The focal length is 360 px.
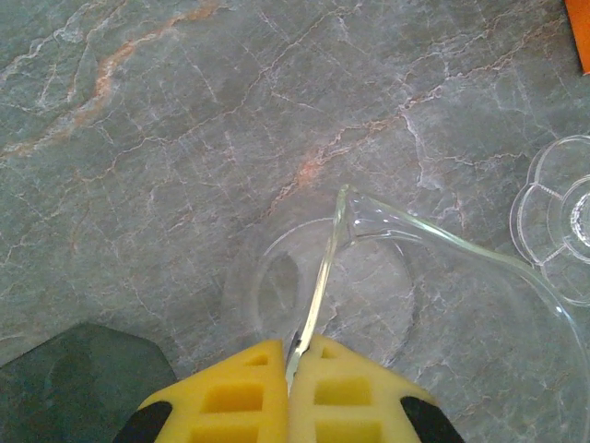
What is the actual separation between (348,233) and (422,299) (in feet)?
0.18

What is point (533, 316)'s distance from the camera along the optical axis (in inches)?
7.97

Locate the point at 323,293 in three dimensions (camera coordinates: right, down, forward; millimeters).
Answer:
(17, 38, 191)

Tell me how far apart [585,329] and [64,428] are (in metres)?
0.28

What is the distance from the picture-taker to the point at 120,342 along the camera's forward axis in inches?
7.15

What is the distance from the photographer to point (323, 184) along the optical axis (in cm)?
19.2

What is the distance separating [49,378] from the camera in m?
0.18

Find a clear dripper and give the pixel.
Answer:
[378,221]

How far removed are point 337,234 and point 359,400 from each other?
0.12 m

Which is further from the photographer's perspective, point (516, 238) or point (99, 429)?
point (516, 238)

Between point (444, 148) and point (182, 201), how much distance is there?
0.472 feet

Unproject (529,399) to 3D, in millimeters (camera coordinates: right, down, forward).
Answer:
(134, 99, 202)

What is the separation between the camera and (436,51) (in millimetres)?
199

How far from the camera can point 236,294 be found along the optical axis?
18.7 centimetres

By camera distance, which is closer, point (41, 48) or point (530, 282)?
point (41, 48)

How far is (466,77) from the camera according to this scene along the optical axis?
0.20 meters

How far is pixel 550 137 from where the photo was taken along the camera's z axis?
0.20 metres
